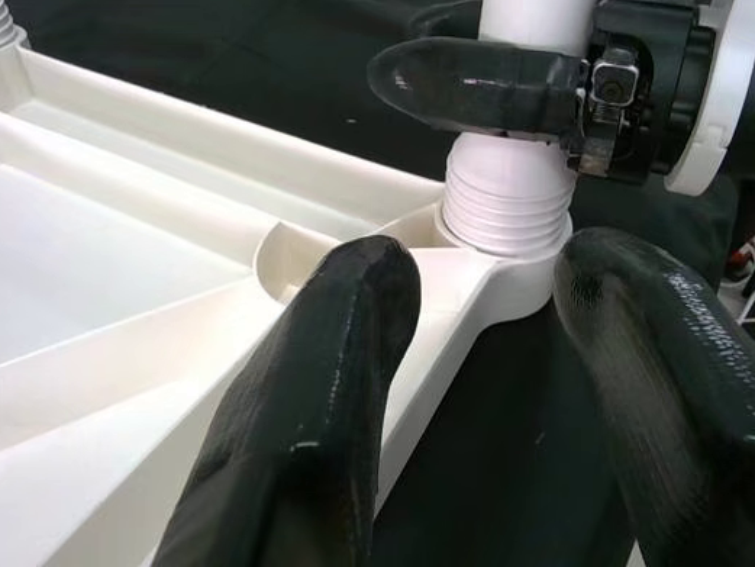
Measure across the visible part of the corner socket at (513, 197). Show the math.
True span ≈ 4.6 cm
Opposite edges: (446, 189), (568, 205)
Span in the image = √((568 − 446)² + (205 − 189)²) = 123 px
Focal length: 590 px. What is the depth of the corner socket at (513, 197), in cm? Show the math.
Depth = focal length × true span ÷ span in the image = 590 × 4.6 ÷ 123 = 22.1 cm
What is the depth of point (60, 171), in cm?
26.0
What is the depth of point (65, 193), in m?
0.261
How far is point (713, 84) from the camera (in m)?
0.154
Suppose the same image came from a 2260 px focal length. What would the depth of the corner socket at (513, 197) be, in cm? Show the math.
Depth = focal length × true span ÷ span in the image = 2260 × 4.6 ÷ 123 = 84.5 cm
